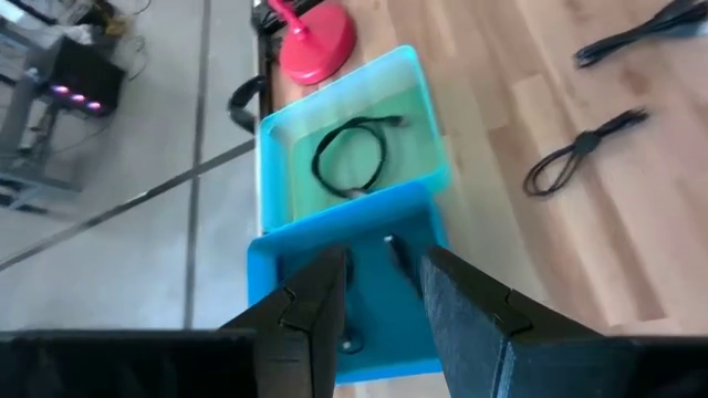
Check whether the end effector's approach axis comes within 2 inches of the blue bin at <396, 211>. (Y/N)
N
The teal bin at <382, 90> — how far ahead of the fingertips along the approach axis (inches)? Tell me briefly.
About 17.3 inches, forward only.
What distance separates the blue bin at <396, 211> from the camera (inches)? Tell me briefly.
About 17.1 inches from the camera.
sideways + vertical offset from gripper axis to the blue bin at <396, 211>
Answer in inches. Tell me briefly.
Shift 1.5 inches right and 4.1 inches down.
